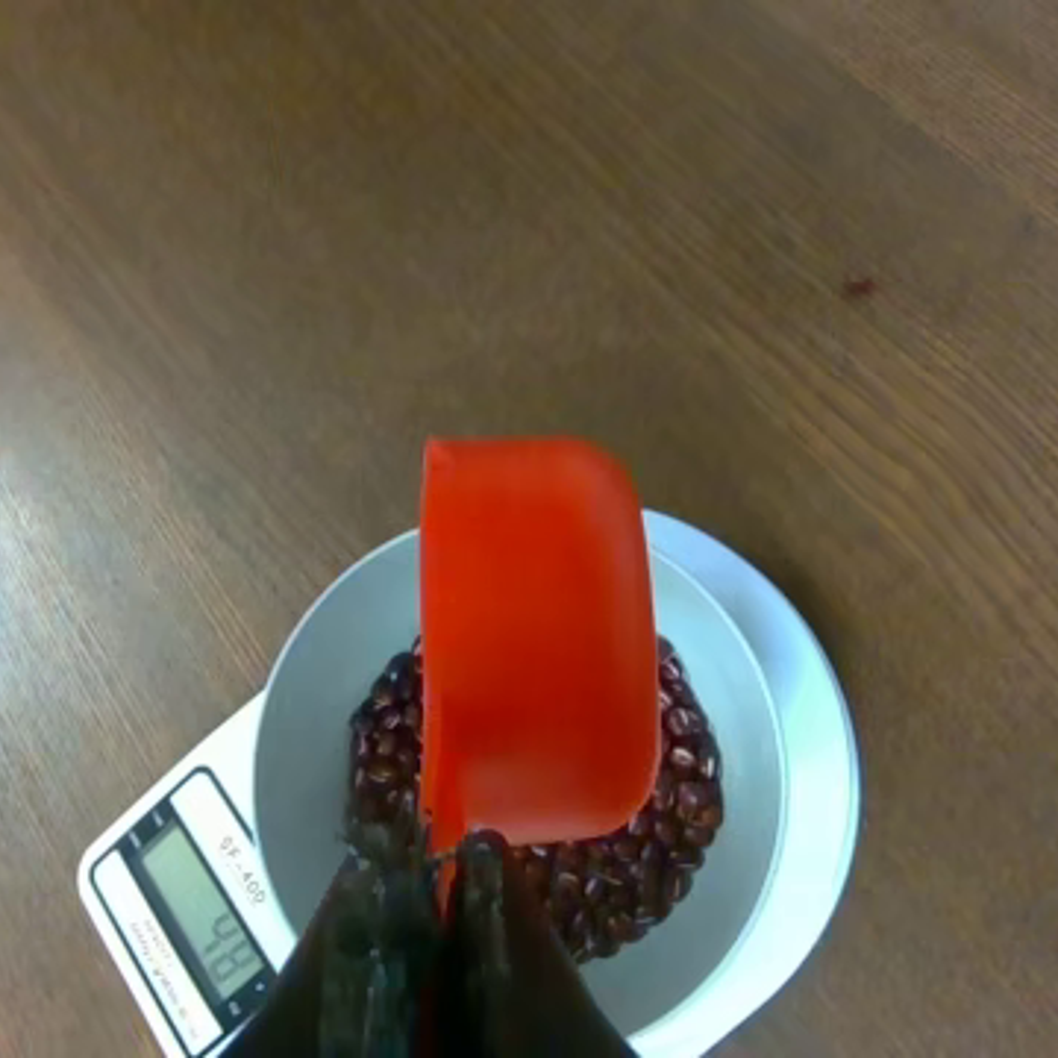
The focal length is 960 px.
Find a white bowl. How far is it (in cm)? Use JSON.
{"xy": [354, 630], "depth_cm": 24.5}
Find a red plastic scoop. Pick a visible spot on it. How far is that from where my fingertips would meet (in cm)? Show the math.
Where the fingertips would meet: pixel (445, 876), depth ~ 9.5 cm
Red plastic scoop: pixel (536, 577), depth ~ 11.5 cm
Ahead = object depth - fingertip depth = 11.5 - 9.5 = 2.0 cm
Right of the fingertips ~ 1.1 cm
Down from the fingertips ~ -2.9 cm
Straight-line distance = sqrt(ahead**2 + right**2 + down**2) = sqrt(2.0**2 + 1.1**2 + (-2.9)**2) = 3.7 cm
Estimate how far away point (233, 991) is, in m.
0.277
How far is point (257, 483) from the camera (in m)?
0.346
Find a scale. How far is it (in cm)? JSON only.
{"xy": [198, 936], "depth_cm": 28.5}
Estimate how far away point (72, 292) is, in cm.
39.3
